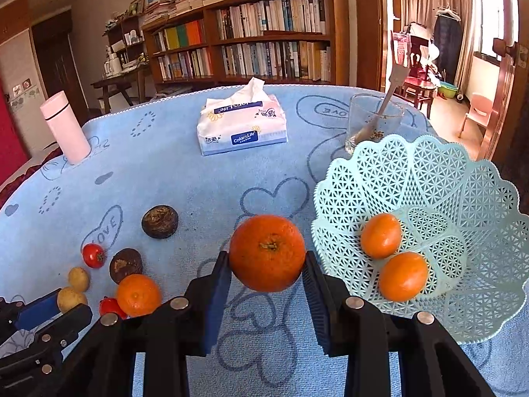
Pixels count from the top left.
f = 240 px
[request] Is the x-value of the tissue pack @ (x=242, y=124) larger than that of the pink flask @ (x=65, y=126) in the image?
[reply] yes
[request] If the arm drove the camera straight at either of the pink flask @ (x=65, y=126) or the large orange @ (x=266, y=253) at the same speed, which would leave more time to stop before impact?
[reply] the pink flask
[request] If we keep only the pixel columns to the left of the tissue pack @ (x=242, y=124)'s center, is the pink flask @ (x=65, y=126)'s center kept?
[reply] yes
